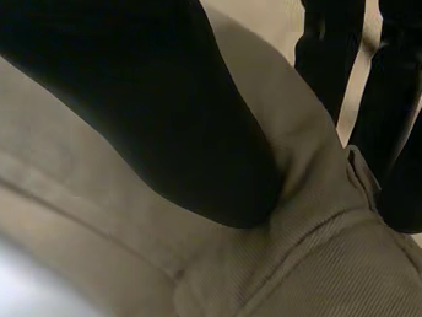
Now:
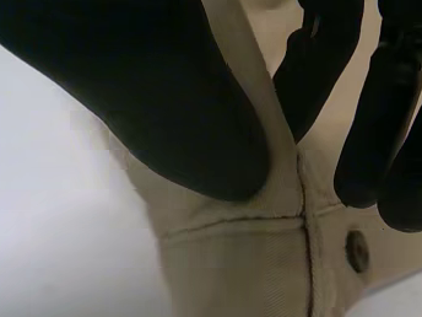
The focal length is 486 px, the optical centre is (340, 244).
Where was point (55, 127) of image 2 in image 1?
out of view
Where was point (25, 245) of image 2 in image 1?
out of view
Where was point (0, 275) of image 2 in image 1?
out of view
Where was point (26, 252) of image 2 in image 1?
out of view
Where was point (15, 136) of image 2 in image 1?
out of view
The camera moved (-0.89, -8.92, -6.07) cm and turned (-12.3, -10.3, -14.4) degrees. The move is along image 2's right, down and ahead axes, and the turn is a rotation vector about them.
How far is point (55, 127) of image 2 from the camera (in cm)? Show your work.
Match in image 1: out of view, so can't triangulate
Depth by eye: about 21.0 cm
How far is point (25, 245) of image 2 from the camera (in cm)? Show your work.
Match in image 1: out of view, so can't triangulate
Depth by eye: about 19.1 cm
